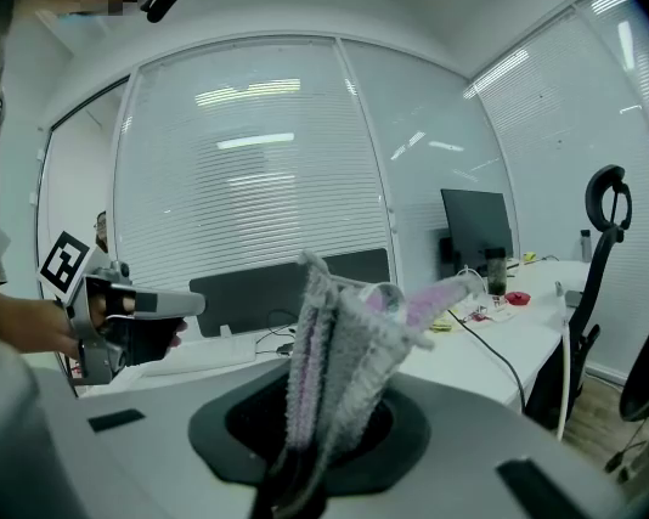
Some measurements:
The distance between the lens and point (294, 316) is 27.4 inches.
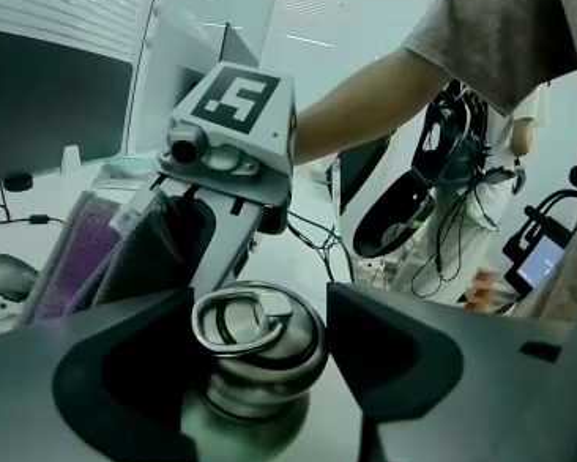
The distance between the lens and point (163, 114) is 26.5 inches.
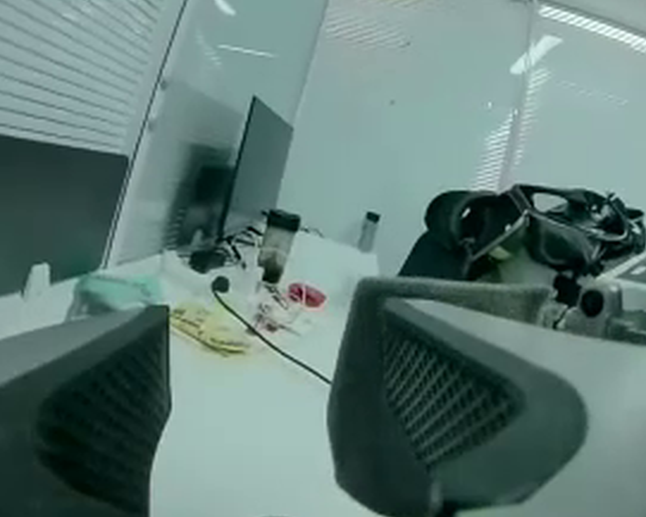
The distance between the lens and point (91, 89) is 19.0 inches.
